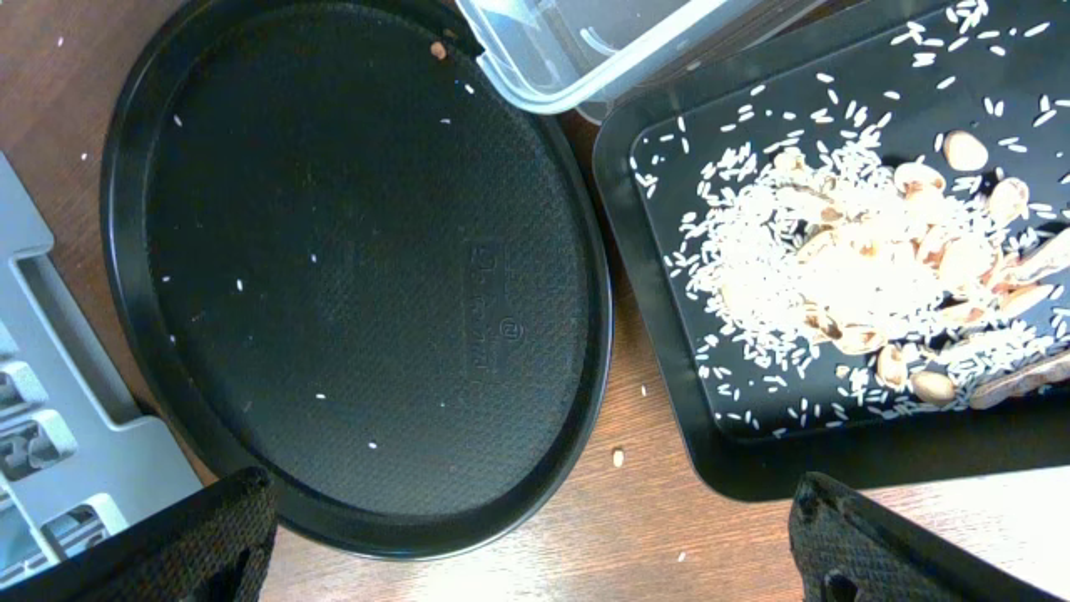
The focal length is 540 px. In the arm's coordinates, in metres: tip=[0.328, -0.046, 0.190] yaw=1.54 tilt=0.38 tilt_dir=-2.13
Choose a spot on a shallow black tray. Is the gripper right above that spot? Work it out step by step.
Shallow black tray: at (669, 353)
Where the gripper would land: (656, 284)
Error right in the image ~ 0.009 m
Error up in the image ~ -0.033 m
Image right, in the arm's axes = (cos(yaw), sin(yaw)) = (cos(1.54), sin(1.54)) = (0.031, 1.000)
Image up, in the arm's axes = (-sin(yaw), cos(yaw)) = (-1.000, 0.031)
Move = error right * image right + error up * image up = 0.009 * (0.031, 1.000) + (-0.033) * (-1.000, 0.031) = (0.033, 0.008) m
Goal = tip + move = (0.328, -0.046) + (0.033, 0.008) = (0.361, -0.038) m
Distance to move = sqrt(0.033**2 + 0.008**2) = 0.034 m
Lined up (within 0.02 m)? 0.034 >= 0.02, so no
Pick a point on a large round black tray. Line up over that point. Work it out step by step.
Large round black tray: at (351, 285)
Where the gripper would land: (656, 284)
Error right in the image ~ -0.187 m
Error up in the image ~ -0.017 m
Image right, in the arm's axes = (cos(yaw), sin(yaw)) = (cos(1.54), sin(1.54)) = (0.031, 1.000)
Image up, in the arm's axes = (-sin(yaw), cos(yaw)) = (-1.000, 0.031)
Move = error right * image right + error up * image up = -0.187 * (0.031, 1.000) + (-0.017) * (-1.000, 0.031) = (0.011, -0.188) m
Goal = tip + move = (0.328, -0.046) + (0.011, -0.188) = (0.339, -0.234) m
Distance to move = sqrt(0.011**2 + (-0.188)**2) = 0.188 m
Lined up to begin with (within 0.02 m)? 0.188 >= 0.02, so no
